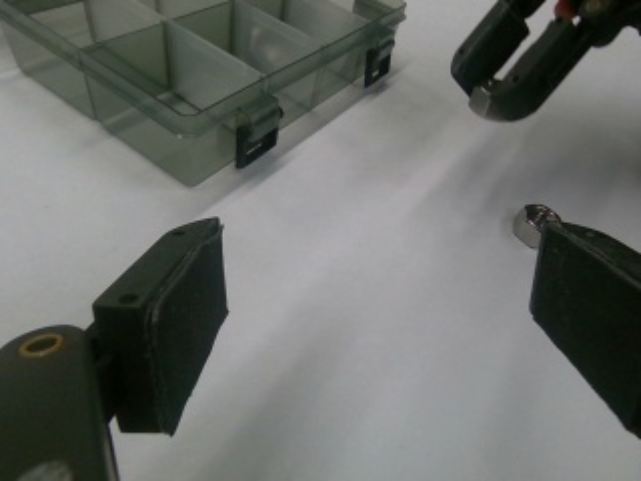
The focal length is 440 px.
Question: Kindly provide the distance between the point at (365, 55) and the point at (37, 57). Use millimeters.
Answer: 177 mm.

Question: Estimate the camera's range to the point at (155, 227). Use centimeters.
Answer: 18.7 cm.

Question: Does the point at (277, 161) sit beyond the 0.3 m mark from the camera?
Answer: No.

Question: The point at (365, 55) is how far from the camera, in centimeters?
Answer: 26.9 cm.

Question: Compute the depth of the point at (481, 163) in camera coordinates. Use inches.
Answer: 10.2 in.

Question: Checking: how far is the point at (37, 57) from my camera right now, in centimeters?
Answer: 21.5 cm.

